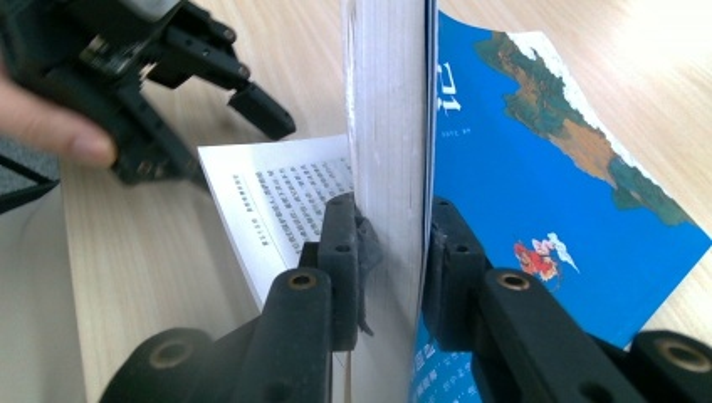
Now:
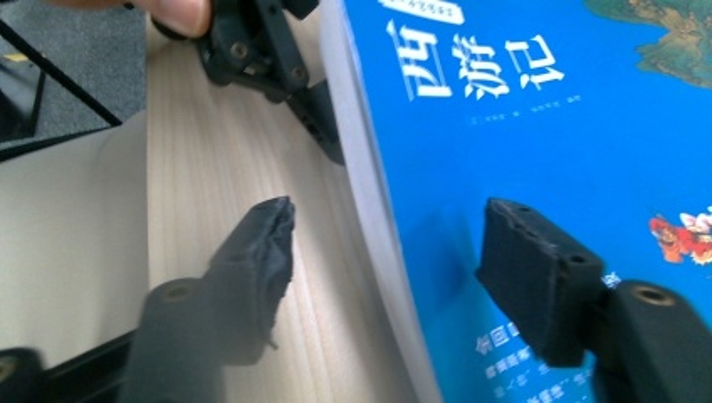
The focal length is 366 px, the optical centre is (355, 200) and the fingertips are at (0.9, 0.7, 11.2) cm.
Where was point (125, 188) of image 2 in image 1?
[53, 266]
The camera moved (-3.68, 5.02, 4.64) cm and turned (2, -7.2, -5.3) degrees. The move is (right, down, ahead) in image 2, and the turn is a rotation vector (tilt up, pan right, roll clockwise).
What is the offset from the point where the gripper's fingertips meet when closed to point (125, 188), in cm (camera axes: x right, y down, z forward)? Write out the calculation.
Match in image 1: (53, 266)
Lens distortion: small
Without the rotation = (53, 266) rotated by (-2, 7.2, 5.3) degrees = (117, 249)
Shift in y = 249 − 188 = 61 px
Pixels from centre = 249 − 200 = 49 px
Depth = (focal length × move down − pixels from centre × move ahead) ÷ shift = (366 × 5.02 − 49 × 4.64) ÷ 61 = (1837.32 − 227.36) ÷ 61 = 1609.96 ÷ 61 = 26.4 cm
Right of the camera ≈ -16.8 cm
Down from the camera ≈ -0.9 cm
From the fingertips = (right, down, depth) − fingertips = (-16.8, -0.9, 26.4) − (0.9, 0.7, 11.2) = (-17.7, -1.6, 15.2) cm
Is that point where the fingertips would close? no
